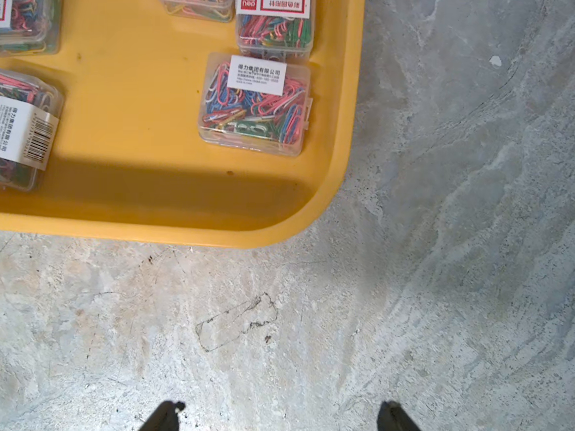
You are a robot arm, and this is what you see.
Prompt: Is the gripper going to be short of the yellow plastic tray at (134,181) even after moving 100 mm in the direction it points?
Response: Yes

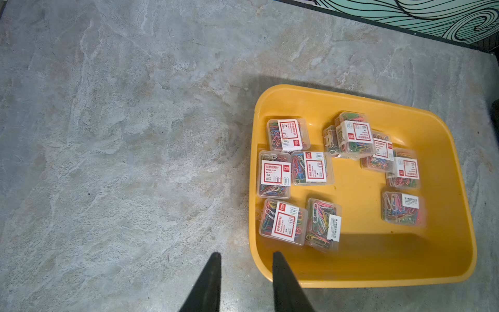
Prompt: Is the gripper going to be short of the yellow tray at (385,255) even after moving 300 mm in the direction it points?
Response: No

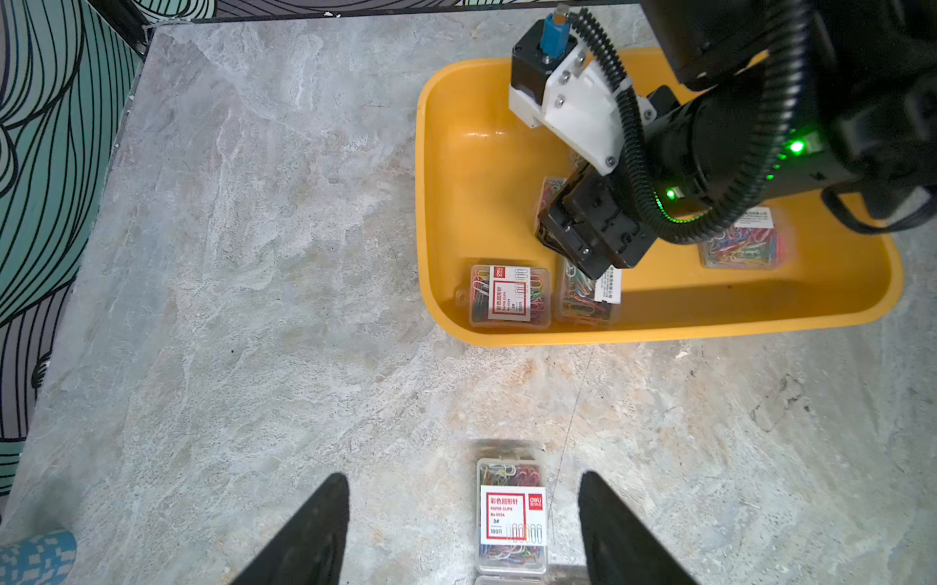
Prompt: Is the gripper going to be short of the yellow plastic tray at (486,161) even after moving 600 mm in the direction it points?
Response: No

